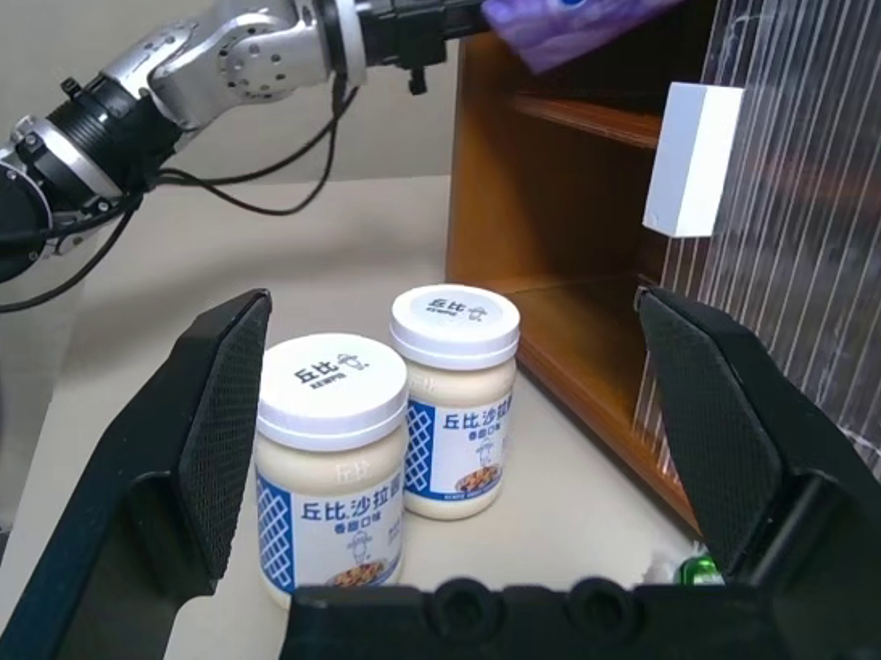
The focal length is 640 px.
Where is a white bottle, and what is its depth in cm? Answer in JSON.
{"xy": [453, 330], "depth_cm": 24.9}
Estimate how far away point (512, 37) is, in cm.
32.9
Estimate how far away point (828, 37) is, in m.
0.189
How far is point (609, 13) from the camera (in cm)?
30.2
